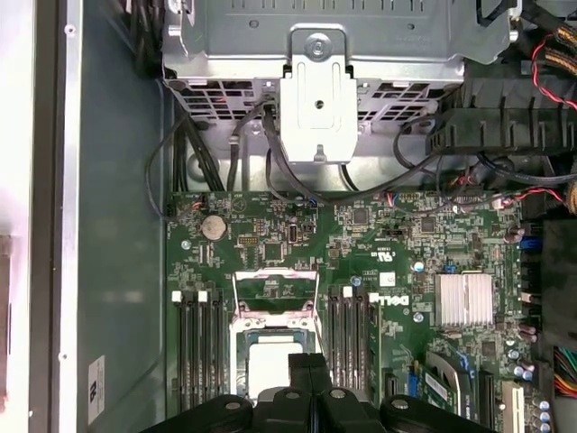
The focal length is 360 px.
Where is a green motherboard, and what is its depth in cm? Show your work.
Position in the image: (401, 292)
Endpoints: (167, 309), (520, 313)
Size in the image = √((520 - 167)² + (313 - 309)²) = 353 px
Actual size ≈ 29.9 cm
Depth = focal length · actual size / size in the image = 360 · 29.9 / 353 = 30.5 cm
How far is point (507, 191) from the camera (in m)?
0.299
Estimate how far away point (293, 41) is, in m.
0.223
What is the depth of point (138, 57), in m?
0.227
